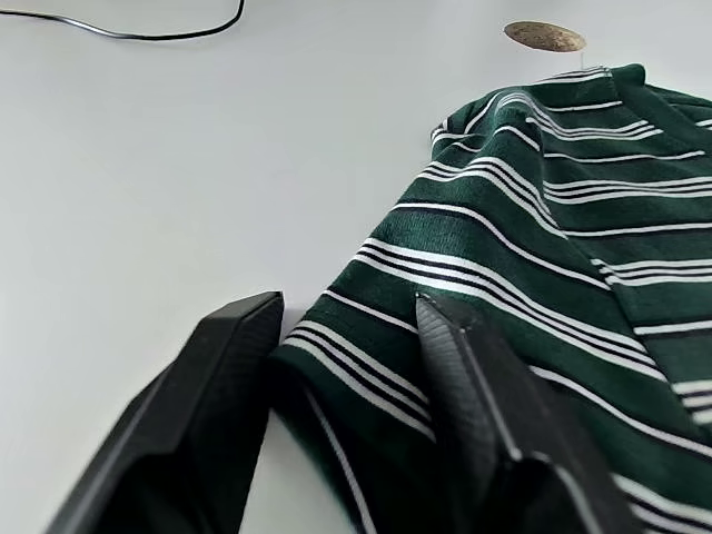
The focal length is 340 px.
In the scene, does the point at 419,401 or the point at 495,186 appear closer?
the point at 419,401

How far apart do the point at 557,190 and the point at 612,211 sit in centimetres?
2.1

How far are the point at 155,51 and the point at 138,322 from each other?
0.568 feet

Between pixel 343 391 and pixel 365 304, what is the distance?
26 mm

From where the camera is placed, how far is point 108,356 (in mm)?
89

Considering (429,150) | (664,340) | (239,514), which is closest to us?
(239,514)

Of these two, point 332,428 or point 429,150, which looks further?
point 429,150

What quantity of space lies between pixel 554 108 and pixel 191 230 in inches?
7.08

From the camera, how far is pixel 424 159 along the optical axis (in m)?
0.142

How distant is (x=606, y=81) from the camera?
180 mm

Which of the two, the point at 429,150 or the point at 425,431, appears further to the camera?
the point at 429,150

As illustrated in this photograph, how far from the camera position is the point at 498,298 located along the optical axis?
10.1cm

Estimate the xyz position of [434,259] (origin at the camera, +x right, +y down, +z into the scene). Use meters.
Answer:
(0.024, -0.008, 0.105)

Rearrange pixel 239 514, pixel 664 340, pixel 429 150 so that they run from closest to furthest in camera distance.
pixel 239 514, pixel 664 340, pixel 429 150

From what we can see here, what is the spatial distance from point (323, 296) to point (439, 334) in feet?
0.123

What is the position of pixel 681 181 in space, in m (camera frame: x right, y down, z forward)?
(0.136, -0.043, 0.141)

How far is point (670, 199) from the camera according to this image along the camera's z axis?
134 mm

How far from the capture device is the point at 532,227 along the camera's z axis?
0.389 ft

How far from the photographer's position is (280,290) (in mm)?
102

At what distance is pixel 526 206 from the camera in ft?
0.401

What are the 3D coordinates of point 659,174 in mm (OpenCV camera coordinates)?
(129, -47, 144)

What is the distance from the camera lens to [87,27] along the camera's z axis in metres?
0.198

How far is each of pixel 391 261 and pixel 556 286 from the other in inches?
2.10
